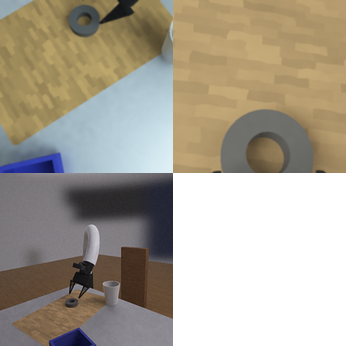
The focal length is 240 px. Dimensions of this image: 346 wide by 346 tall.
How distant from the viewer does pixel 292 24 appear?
0.243 metres

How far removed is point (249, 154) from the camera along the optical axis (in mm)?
182

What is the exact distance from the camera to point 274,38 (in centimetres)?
23.2

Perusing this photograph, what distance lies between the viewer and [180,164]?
6.76 inches

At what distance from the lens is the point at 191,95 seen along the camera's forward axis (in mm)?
195

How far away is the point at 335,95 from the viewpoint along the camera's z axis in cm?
21.7

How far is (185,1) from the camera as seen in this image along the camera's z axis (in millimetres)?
233

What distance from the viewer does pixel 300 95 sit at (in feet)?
0.693
